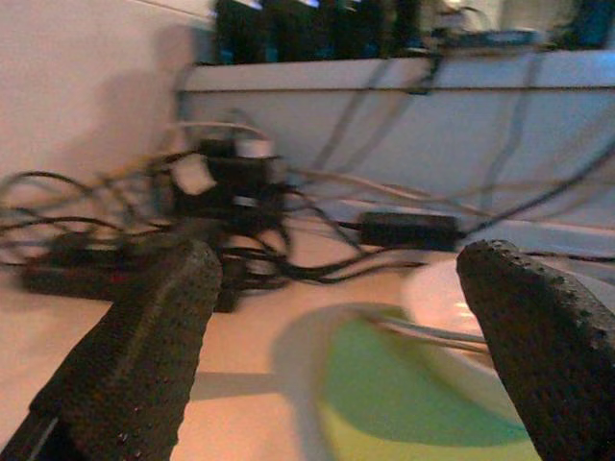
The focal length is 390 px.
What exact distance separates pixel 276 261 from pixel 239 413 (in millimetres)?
204

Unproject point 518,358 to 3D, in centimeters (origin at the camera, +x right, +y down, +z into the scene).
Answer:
(4.1, 2.5, 7.6)

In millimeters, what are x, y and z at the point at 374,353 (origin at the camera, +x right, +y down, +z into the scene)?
(49, 91, 290)

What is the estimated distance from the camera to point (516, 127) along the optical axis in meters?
0.444

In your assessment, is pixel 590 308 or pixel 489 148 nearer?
pixel 590 308

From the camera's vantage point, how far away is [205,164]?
0.531 metres

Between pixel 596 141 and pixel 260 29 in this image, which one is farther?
pixel 260 29

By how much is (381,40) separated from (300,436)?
1.624 ft

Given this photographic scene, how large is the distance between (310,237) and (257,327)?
0.214m

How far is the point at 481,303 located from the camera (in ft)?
0.300

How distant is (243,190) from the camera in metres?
0.532

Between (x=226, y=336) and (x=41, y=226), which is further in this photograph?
(x=41, y=226)

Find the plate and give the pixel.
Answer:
(404, 402)

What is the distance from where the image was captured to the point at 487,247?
9.4 centimetres

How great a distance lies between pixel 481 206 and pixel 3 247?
1.896 ft

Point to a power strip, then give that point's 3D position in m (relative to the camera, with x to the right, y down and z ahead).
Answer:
[227,197], at (-0.113, -0.048, 0.535)

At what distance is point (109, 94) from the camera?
557 millimetres

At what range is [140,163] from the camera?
597mm

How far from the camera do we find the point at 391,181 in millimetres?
538
